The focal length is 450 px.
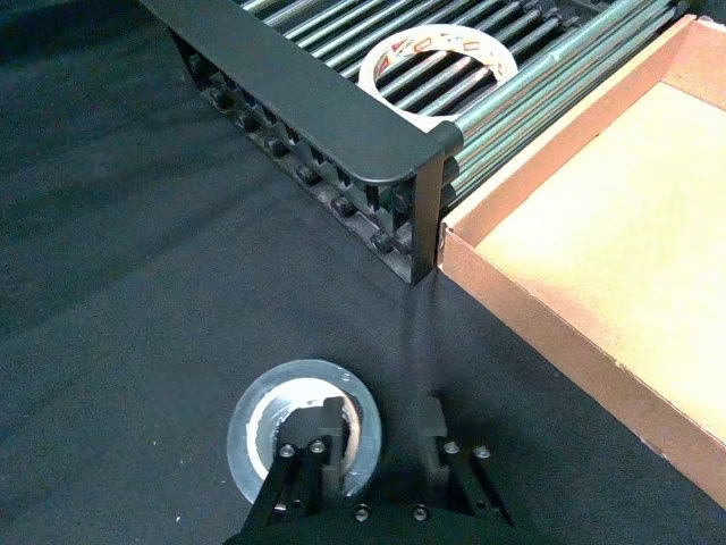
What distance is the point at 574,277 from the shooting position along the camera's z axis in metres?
0.21

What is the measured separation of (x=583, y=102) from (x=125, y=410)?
264 millimetres

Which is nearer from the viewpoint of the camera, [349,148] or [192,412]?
[349,148]

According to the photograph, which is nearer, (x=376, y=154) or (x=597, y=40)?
(x=376, y=154)

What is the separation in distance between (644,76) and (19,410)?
0.37m

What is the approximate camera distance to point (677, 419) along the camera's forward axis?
153 mm

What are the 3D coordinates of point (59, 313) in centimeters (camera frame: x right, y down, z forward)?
(-16.0, 1.8, 23.1)

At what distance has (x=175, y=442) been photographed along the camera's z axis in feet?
0.63

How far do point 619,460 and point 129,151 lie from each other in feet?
1.04

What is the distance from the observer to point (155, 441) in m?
0.19

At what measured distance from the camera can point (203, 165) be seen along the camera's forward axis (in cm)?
27.3

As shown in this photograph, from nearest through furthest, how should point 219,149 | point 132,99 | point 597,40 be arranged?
point 597,40
point 219,149
point 132,99

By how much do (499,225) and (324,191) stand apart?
9.5 centimetres

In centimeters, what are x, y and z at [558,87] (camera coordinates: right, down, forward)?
(9.3, -9.2, 21.4)

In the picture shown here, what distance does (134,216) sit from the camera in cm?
25.9

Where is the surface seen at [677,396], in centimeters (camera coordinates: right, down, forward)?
(12.8, 4.8, 18.2)

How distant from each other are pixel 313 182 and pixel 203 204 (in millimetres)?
66

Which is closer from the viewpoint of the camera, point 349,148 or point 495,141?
point 349,148

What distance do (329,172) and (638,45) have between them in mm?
181

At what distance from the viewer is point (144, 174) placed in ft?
0.90

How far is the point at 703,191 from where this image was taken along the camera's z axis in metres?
0.23

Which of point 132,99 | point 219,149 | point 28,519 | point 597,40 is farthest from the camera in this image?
point 132,99

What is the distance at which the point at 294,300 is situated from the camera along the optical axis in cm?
22.1
